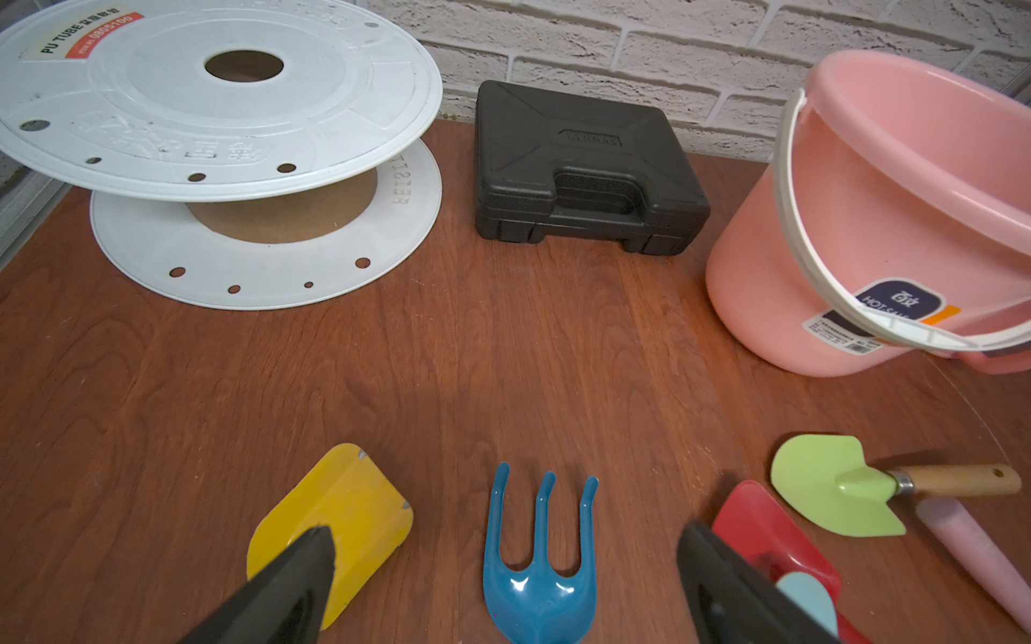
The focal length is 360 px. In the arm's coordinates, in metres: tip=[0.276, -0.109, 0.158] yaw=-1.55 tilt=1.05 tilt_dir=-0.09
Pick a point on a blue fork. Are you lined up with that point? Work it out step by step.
Blue fork: at (537, 586)
Going straight down, the gripper lands at: (463, 560)
Offset right in the image ~ 0.046 m
Offset up in the image ~ -0.013 m
Image right, in the arm's axes = (cos(yaw), sin(yaw)) = (cos(-1.55), sin(-1.55)) = (0.021, -1.000)
Image up, in the arm's axes = (-sin(yaw), cos(yaw)) = (1.000, 0.021)
Move = offset right * image right + offset up * image up = 0.046 * (0.021, -1.000) + (-0.013) * (1.000, 0.021) = (-0.012, -0.046) m
Target = tip + move = (0.276, -0.109) + (-0.012, -0.046) = (0.264, -0.155) m
Length of the move = sqrt((-0.012)**2 + (-0.046)**2) = 0.048 m
Lined up (within 0.02 m)? 0.048 >= 0.02, so no
